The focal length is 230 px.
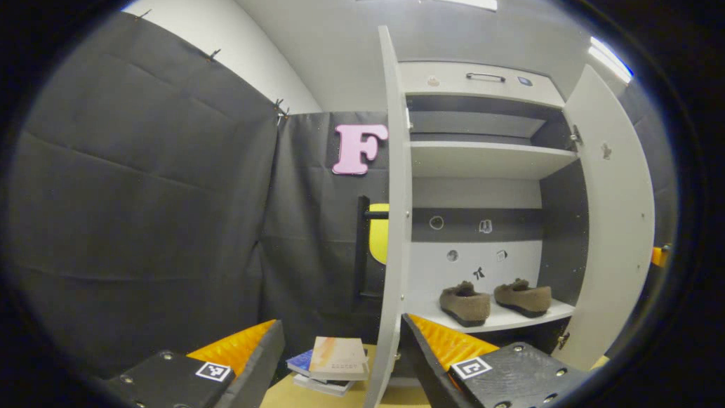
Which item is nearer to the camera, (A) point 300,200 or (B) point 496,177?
(B) point 496,177

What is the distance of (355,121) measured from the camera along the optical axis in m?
1.33

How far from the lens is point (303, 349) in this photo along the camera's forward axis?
3.190 ft

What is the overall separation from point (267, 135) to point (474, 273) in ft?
4.24

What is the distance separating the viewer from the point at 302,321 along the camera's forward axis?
39.48 inches

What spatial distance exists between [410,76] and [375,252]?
0.89 m

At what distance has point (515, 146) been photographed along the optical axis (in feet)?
1.45

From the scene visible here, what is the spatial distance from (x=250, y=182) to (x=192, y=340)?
36.08 inches

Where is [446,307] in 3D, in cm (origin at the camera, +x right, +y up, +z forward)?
(22.9, -30.0, 50.1)

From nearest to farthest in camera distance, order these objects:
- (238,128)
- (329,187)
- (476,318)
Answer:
(476,318) < (238,128) < (329,187)

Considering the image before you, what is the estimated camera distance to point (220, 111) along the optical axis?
0.84 meters

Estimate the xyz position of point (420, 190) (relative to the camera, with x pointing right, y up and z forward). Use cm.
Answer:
(19.7, 5.1, 73.8)

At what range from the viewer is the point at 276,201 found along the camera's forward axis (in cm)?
115.8

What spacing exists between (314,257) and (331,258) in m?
0.09

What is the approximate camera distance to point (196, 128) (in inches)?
27.61

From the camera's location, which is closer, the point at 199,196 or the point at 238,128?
the point at 199,196

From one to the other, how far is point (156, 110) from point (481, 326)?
125.0cm

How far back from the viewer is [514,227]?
0.65 m

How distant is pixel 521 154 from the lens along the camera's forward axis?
460 millimetres

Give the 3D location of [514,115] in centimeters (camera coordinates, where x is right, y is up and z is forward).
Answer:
(47.5, 30.4, 52.1)

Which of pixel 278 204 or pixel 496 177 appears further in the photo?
pixel 278 204

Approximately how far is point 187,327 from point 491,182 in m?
1.29

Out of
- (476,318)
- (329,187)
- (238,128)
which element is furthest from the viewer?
(329,187)
